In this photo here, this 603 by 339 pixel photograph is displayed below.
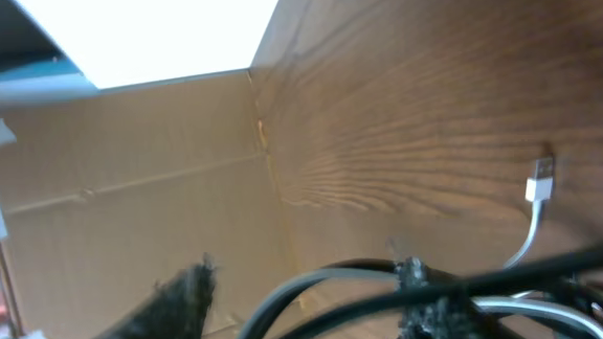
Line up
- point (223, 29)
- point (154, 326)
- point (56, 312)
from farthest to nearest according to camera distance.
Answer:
point (56, 312) > point (223, 29) > point (154, 326)

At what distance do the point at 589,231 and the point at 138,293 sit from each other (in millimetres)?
824

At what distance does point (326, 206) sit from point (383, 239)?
0.568 feet

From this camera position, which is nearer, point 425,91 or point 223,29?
point 425,91

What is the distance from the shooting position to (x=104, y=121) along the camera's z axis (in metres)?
0.756

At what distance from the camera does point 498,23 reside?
210 mm

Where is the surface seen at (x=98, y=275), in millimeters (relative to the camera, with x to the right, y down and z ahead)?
(-451, 237, 746)

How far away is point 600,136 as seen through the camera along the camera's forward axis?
0.173 meters

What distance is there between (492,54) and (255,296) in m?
0.771

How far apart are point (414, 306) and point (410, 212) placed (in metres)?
0.274

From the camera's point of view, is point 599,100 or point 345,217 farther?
point 345,217

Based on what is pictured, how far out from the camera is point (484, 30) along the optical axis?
0.220 metres

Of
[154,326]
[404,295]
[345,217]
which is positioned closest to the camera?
[154,326]

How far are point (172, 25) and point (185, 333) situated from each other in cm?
60.3

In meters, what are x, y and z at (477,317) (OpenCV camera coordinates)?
(0.033, 0.028, 0.064)

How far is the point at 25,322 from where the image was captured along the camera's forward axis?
0.709 m

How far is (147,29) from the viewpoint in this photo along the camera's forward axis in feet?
1.856

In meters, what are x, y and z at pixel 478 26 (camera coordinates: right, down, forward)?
(0.117, -0.094, 0.224)

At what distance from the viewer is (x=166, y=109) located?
79.4 cm

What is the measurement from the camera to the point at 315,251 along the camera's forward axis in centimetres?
68.1

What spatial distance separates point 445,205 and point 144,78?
2.347 feet

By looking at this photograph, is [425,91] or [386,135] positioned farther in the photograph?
[386,135]

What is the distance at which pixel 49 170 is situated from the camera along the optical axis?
0.726 meters
